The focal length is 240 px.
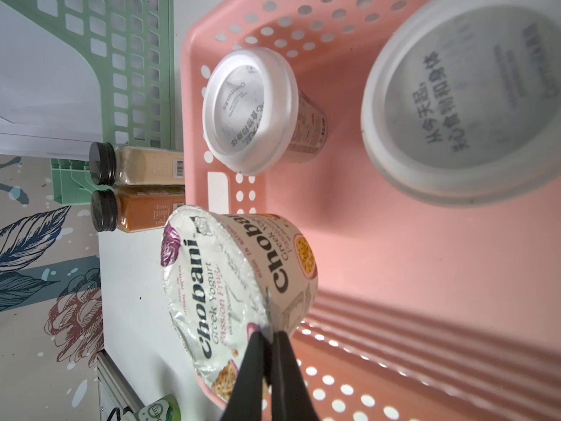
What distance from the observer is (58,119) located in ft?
0.841

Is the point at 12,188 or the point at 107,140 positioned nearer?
the point at 107,140

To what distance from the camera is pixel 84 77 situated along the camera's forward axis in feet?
0.848

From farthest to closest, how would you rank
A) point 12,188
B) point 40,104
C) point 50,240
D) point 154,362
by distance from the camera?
point 50,240 → point 12,188 → point 154,362 → point 40,104

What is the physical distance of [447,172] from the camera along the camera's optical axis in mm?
88

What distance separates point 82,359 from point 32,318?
174 mm

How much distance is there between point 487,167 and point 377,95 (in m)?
0.045

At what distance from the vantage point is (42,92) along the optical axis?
0.790 feet

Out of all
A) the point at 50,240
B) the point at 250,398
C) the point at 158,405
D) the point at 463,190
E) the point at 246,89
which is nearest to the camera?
the point at 250,398

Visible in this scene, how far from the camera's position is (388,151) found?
97mm

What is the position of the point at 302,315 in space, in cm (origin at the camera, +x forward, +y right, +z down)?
(11.4, 1.0, 4.7)

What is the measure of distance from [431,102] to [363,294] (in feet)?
0.441

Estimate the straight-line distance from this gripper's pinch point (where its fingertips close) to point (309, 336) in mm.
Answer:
134

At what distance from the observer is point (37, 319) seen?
535mm

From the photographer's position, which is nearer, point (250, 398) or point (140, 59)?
point (250, 398)

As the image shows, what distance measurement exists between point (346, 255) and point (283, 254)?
9.6cm

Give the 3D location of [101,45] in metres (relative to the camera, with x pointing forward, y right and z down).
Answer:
(0.242, -0.194, -0.167)

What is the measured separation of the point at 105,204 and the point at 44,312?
569mm

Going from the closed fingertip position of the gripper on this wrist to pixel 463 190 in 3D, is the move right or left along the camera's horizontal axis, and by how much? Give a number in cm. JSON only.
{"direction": "right", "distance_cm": 6.9}

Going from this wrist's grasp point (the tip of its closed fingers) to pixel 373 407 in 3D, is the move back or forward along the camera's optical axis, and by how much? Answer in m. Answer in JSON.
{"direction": "forward", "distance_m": 0.058}

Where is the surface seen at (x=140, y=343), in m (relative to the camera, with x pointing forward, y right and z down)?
(0.454, -0.279, 0.247)

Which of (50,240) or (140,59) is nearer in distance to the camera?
(140,59)

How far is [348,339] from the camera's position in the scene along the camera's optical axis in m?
0.194

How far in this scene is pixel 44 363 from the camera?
1.815ft

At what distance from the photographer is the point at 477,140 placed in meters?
0.082

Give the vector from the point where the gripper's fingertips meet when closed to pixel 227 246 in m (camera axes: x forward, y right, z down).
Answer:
(0.001, -0.016, -0.036)

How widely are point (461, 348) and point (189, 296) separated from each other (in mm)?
165
